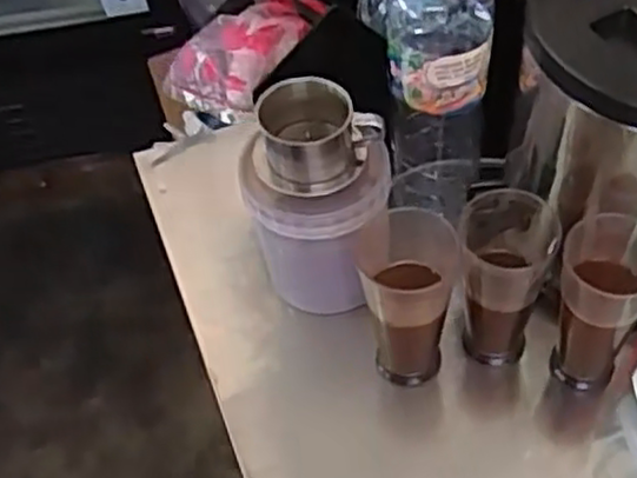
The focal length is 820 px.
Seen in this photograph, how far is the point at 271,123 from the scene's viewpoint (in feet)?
2.203

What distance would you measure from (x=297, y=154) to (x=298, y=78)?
0.063 meters

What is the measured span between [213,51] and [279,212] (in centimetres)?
15.9

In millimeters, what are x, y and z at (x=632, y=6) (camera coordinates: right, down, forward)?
(228, -169, 571)

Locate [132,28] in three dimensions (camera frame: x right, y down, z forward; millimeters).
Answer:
(-360, -422, 1789)

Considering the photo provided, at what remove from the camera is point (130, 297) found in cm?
170.0

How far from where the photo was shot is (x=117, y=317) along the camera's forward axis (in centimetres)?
170.3

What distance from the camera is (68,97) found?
1.837 meters

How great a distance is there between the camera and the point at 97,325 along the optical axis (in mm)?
1718

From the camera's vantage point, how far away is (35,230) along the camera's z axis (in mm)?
1822

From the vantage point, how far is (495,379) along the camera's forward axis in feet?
2.418

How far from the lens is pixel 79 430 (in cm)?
159.8

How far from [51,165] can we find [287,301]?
134.5 cm

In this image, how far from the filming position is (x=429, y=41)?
2.176 ft

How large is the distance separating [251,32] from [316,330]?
0.886ft

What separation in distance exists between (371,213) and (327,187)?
44 millimetres

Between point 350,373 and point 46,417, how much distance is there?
3.429 feet

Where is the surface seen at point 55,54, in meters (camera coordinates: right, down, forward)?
(-0.506, -0.364, 1.797)
